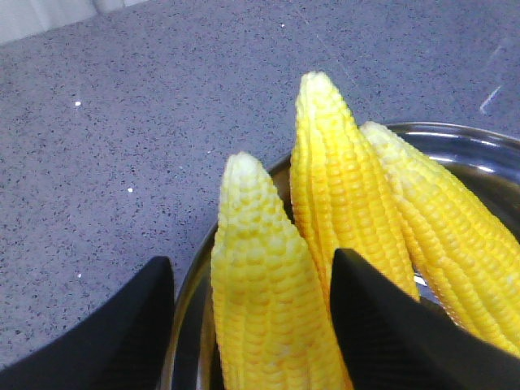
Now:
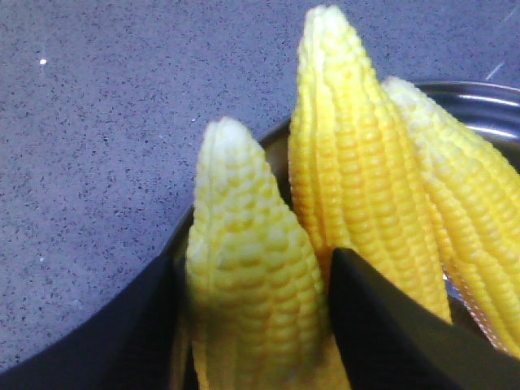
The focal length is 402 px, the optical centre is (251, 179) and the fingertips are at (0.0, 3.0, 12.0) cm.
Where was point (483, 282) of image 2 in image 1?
[449, 283]
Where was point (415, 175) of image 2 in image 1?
[387, 197]
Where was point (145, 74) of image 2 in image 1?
[166, 113]
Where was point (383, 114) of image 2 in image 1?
[360, 150]
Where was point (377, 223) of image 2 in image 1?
[359, 232]
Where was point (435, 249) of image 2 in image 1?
[405, 254]
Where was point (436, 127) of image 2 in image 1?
[404, 160]
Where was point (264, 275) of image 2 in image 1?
[265, 272]
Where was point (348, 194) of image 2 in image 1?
[336, 211]
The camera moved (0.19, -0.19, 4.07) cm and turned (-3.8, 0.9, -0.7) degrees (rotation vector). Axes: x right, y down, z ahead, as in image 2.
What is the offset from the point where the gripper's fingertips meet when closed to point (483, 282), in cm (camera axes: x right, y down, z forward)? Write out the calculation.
Match in image 1: (449, 283)
Lens distortion: small
With the camera's turn undone = (449, 283) rotated by (3.8, -0.9, 0.7) degrees = (437, 257)
Shift in x = 437 - 483 = -46 px
Pixels from centre = 437 - 251 = 186 px
Depth = (focal length * move right - pixels from centre * move ahead) / shift = (402 * 0.19 - 186 * 4.07) / (-46) = (76.38 - 757.02) / (-46) = -680.64 / (-46) = 14.8 cm
Right of the camera ≈ 8.4 cm
Down from the camera ≈ 3.7 cm
From the fingertips = (right, down, depth) - fingertips = (8.4, 3.7, 14.8) - (0.0, 3.0, 12.0) = (8.4, 0.7, 2.8) cm
Between the fingers? no
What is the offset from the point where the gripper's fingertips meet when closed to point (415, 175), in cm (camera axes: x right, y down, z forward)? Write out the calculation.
Match in image 1: (387, 197)
Lens distortion: small
With the camera's turn undone = (387, 197) rotated by (3.8, -0.9, 0.7) degrees = (380, 172)
Shift in x = 380 - 415 = -35 px
Pixels from centre = 380 - 251 = 129 px
Depth = (focal length * move right - pixels from centre * move ahead) / shift = (402 * 0.19 - 129 * 4.07) / (-35) = (76.38 - 525.03) / (-35) = -448.65 / (-35) = 12.8 cm
Right of the camera = (x - centre x) * depth / focal length = (415 - 251) * 12.8 / 402 = 5.2 cm
Down from the camera = (y - centre y) * depth / focal length = (175 - 179) * 12.8 / 402 = -0.1 cm
From the fingertips = (right, down, depth) - fingertips = (5.2, -0.1, 12.8) - (0.0, 3.0, 12.0) = (5.2, -3.1, 0.8) cm
Between the fingers? no
